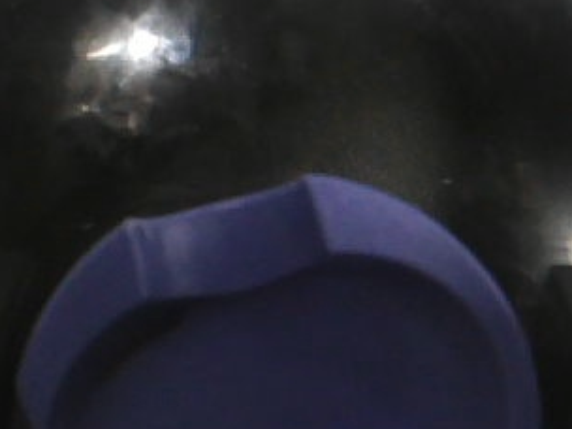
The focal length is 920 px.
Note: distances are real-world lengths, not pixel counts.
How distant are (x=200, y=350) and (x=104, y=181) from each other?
0.202 ft

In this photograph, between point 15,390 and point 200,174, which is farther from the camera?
point 200,174

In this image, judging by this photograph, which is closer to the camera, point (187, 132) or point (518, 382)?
point (518, 382)

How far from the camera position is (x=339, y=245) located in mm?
90

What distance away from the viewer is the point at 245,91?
5.74 inches

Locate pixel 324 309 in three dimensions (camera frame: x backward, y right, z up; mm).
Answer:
(-93, 4, -9)

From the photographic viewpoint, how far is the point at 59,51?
0.147 meters

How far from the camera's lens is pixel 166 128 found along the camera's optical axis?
14.7 cm

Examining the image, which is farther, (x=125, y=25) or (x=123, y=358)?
(x=125, y=25)

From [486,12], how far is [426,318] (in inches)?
2.73

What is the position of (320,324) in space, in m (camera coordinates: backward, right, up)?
(-0.093, 0.003, -0.011)

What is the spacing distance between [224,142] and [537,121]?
0.050m

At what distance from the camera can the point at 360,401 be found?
0.093 m

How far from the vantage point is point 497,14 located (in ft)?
0.477

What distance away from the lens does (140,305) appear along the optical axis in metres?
0.091

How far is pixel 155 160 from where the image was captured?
0.483 feet

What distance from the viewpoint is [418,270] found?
0.304 ft

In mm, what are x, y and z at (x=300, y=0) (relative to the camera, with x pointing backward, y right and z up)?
(-144, 2, 34)

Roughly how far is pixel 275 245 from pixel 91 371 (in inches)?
0.85

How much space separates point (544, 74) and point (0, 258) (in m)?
0.089

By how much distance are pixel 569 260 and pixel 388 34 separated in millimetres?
46
